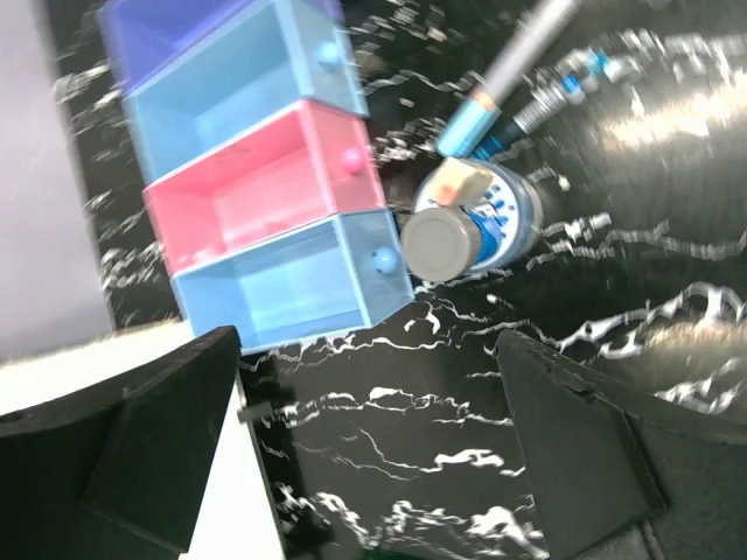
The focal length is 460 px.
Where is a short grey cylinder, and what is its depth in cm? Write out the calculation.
Pixel: (441, 243)
Opposite edges: (403, 256), (479, 231)
Span in the image = sqrt((479 - 403)^2 + (256 - 231)^2) = 80 px
Real span: about 3.5 cm
Distance from the camera = focal length * real span / span in the image = 460 * 3.5 / 80 = 20.1 cm
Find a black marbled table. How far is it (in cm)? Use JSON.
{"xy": [444, 443], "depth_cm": 35.5}
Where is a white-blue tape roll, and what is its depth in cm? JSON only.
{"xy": [496, 210], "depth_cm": 24.6}
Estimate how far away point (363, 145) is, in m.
0.35
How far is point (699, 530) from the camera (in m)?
0.06
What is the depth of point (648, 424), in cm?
7.7
